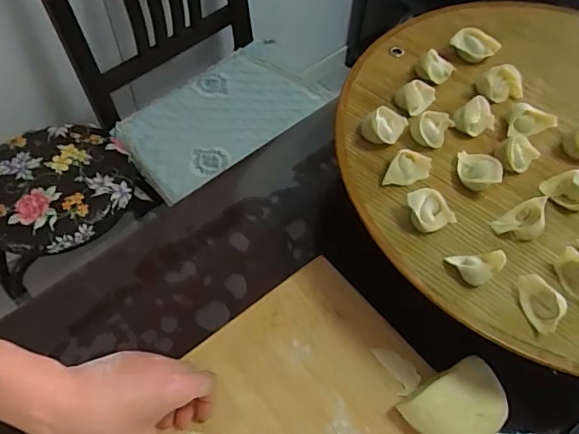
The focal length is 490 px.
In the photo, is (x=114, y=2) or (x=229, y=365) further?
(x=114, y=2)

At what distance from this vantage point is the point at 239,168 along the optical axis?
2.055 ft

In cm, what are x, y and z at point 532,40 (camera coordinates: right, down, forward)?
(29.0, -21.1, 58.5)

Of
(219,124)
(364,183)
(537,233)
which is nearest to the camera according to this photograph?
(537,233)

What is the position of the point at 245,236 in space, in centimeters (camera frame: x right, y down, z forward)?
(-5.2, 2.3, 57.2)

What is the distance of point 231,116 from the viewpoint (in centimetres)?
109.8

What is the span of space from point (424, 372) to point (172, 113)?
2.757 ft

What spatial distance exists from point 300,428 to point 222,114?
80.6 centimetres

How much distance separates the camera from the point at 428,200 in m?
0.42

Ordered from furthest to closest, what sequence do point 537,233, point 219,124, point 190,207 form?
point 219,124, point 190,207, point 537,233

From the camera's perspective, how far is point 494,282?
0.41 m

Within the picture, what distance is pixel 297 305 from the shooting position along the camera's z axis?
0.50 metres

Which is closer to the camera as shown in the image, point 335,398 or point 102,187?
point 335,398

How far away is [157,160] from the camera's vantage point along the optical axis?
100.7cm

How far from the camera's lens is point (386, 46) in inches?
22.36

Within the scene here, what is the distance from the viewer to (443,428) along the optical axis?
1.359 ft

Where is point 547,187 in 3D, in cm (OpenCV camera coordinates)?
(24.3, -2.8, 46.2)

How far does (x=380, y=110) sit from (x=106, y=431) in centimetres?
36.0

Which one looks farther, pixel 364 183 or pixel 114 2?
pixel 114 2

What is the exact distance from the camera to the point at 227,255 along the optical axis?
556mm

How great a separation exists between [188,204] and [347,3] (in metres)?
1.38

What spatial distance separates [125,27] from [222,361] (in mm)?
798

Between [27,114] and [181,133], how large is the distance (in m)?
0.30
